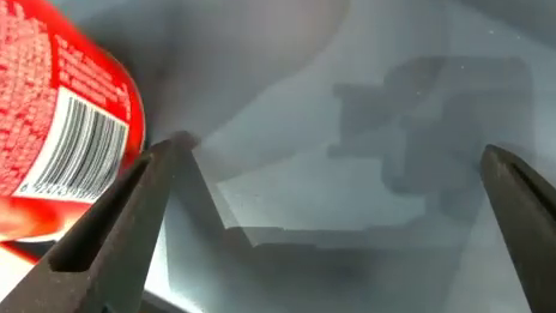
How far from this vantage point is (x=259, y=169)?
129 mm

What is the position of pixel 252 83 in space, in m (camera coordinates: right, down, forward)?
(-0.008, -0.023, 0.130)

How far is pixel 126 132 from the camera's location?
0.122m

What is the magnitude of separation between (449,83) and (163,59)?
94 mm

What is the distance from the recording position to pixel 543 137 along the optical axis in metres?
0.122

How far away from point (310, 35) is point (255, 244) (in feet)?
0.233

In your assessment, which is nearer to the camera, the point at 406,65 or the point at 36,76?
the point at 36,76

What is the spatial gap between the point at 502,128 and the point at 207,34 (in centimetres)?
10.0

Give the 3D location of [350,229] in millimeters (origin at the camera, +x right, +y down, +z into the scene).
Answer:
(24, 24, 126)

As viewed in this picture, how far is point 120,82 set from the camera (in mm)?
122

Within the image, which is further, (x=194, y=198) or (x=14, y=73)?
(x=194, y=198)

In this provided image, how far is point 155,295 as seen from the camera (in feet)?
0.435

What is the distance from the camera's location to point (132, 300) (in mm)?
93

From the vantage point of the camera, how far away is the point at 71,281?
0.251 ft

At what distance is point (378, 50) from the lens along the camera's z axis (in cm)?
12.9

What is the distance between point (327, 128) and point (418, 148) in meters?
0.030
